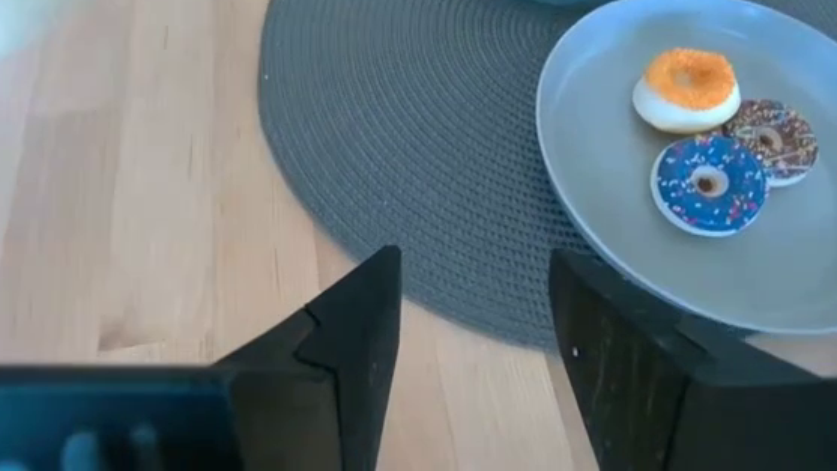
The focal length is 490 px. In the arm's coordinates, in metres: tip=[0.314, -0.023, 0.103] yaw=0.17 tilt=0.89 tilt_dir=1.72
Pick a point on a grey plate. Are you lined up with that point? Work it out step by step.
Grey plate: at (822, 255)
Going straight down, the gripper lands at: (449, 374)
Error right in the image ≈ 0.177 m
Error up in the image ≈ 0.054 m
Image right, in the arm's axes = (cos(yaw), sin(yaw)) = (cos(0.17), sin(0.17)) = (0.986, 0.169)
Image up, in the arm's axes = (-sin(yaw), cos(yaw)) = (-0.169, 0.986)
Move = error right · image right + error up · image up = 0.177 · (0.986, 0.169) + 0.054 · (-0.169, 0.986) = (0.165, 0.083) m
New position = tip + move = (0.314, -0.023) + (0.165, 0.083) = (0.479, 0.060) m
Length of the move = √(0.165² + 0.083²) = 0.185 m
Lined up (within 0.02 m)? 0.185 ≥ 0.02, so no
